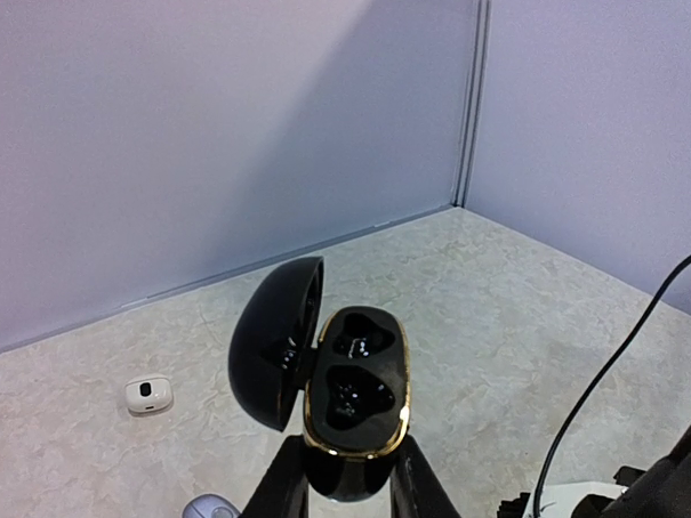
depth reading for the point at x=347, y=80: 63.4 centimetres.
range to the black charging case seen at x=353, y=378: 8.5 centimetres.
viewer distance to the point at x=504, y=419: 37.8 centimetres.
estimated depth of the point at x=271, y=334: 7.8 centimetres.
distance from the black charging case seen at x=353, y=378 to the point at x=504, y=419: 37.0 centimetres.
